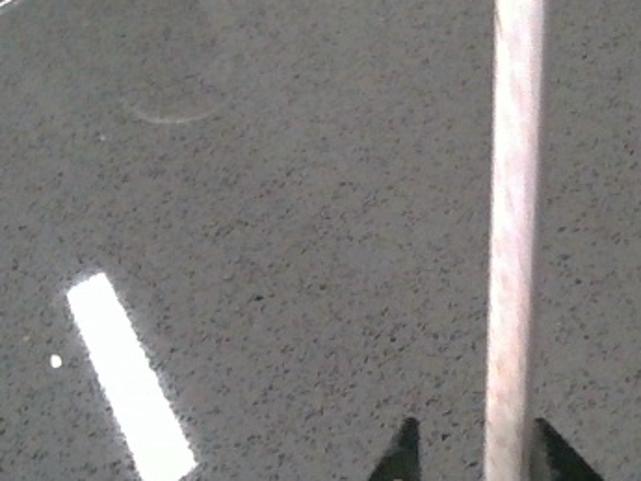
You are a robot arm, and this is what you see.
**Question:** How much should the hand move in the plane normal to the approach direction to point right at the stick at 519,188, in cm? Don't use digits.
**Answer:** Right by one centimetre and up by four centimetres

